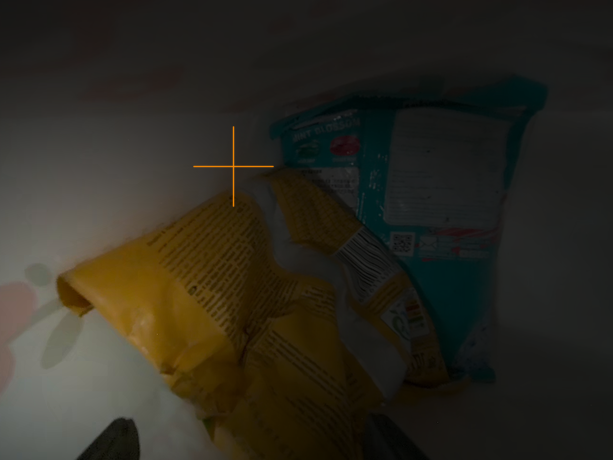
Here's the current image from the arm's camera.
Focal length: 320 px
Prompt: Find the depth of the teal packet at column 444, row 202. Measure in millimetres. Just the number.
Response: 196

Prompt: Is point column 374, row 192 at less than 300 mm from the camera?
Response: yes

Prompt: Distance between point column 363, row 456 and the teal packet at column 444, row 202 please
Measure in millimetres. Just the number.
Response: 137

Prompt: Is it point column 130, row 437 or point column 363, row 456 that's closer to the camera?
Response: point column 130, row 437

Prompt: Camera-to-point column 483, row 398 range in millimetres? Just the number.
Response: 191

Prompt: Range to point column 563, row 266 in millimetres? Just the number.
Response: 219

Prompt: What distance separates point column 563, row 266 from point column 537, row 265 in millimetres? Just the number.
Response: 12

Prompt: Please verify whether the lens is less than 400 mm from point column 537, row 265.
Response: yes

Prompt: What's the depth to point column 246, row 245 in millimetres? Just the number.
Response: 137

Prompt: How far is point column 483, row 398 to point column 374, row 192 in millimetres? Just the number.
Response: 122

